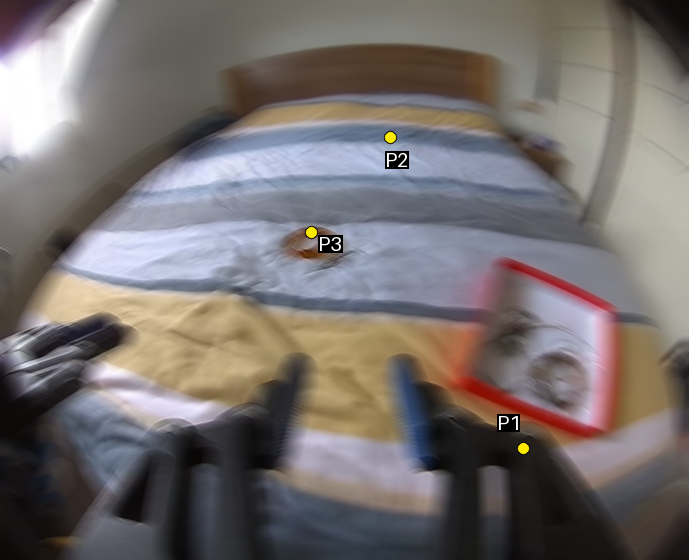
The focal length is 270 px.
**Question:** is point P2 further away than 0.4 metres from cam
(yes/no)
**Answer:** Yes.

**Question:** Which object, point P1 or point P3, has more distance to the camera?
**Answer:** I think point P3.

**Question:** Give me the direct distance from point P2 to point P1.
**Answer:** Estimated: 1.089 metres.

